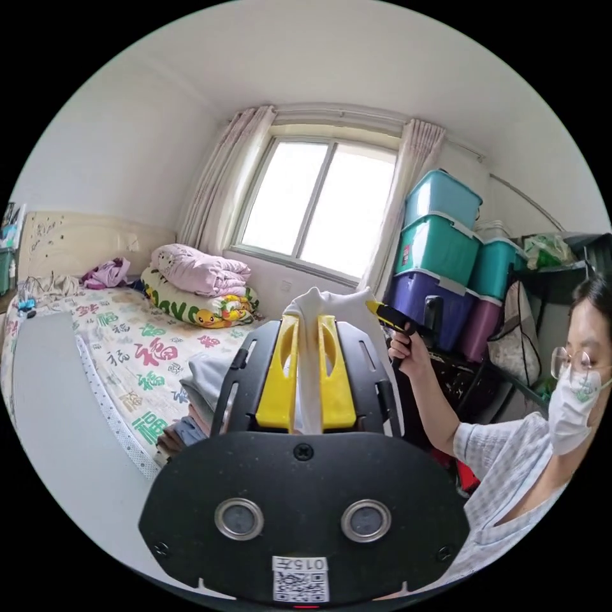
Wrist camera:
what is distance of the surface at (376, 209) to the camera
(Unit: metres)

1.40 m

whats closer to the camera the surface at (276, 258) or the surface at (183, 428)

the surface at (183, 428)

Find the real distance, not the image one, between the surface at (459, 302) and the surface at (376, 209). (Unit: metres)

1.12 m

How far is the surface at (276, 258) to the surface at (213, 450), in metres?

1.70 m

Could you estimate how far the surface at (313, 186) is from the camera, in metres?

1.50 m

What's the range from the camera to the surface at (213, 450), in metres?

0.04 m

Depth to the surface at (279, 253), please. (Unit: metres)

1.68 m

